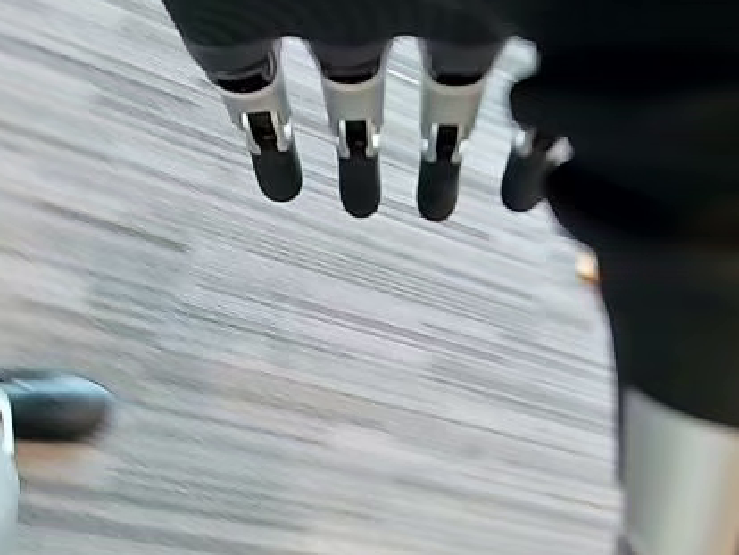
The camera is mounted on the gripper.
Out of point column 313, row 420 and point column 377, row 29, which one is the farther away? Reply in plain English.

Point column 313, row 420, by depth.

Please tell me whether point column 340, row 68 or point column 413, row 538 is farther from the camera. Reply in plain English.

Point column 413, row 538.

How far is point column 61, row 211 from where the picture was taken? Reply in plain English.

23.9 inches or so.

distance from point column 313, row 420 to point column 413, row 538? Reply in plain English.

Straight line: 7.0 inches.

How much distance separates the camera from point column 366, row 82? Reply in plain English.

5.9 inches, roughly.

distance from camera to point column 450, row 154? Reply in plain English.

Roughly 6.8 inches.

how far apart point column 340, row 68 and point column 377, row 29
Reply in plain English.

Straight line: 2.1 inches.

